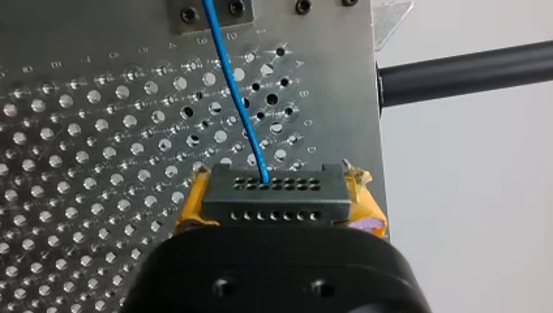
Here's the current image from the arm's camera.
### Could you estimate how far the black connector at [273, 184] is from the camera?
Approximately 12.8 cm.

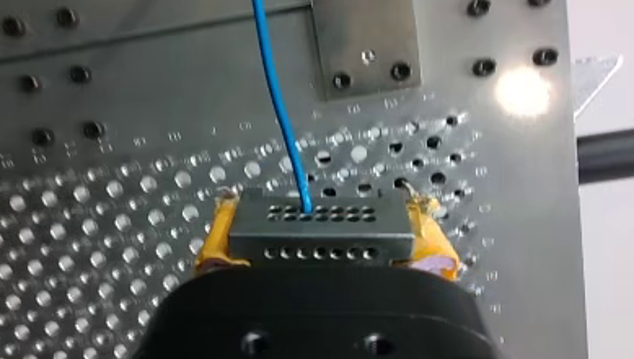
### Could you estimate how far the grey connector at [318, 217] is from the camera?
Approximately 12.5 cm.

